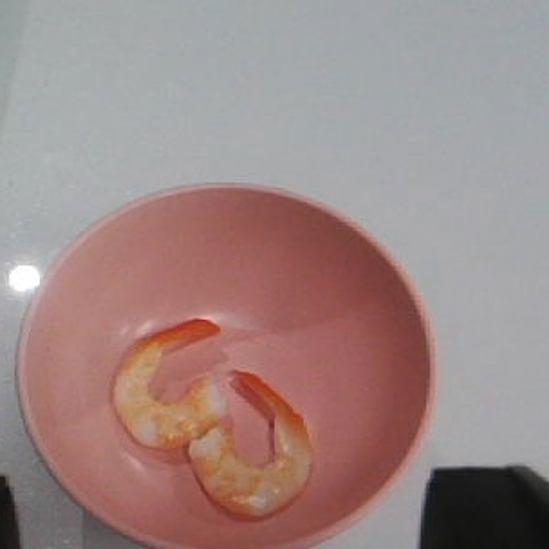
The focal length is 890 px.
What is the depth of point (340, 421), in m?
0.32
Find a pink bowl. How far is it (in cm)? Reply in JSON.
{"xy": [320, 316], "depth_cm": 33.4}
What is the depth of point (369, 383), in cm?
31.3
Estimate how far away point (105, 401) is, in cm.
32.8
